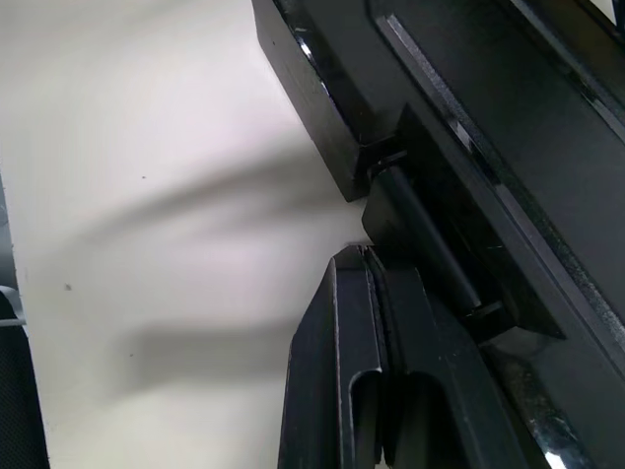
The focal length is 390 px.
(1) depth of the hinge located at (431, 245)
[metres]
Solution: 0.074 metres
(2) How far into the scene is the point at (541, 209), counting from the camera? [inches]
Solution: 2.7 inches
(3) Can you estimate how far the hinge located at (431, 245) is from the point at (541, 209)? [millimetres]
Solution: 20 millimetres
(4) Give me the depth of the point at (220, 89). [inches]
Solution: 4.8 inches
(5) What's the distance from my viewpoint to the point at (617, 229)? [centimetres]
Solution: 6.7 centimetres
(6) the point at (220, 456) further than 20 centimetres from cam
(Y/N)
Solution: N
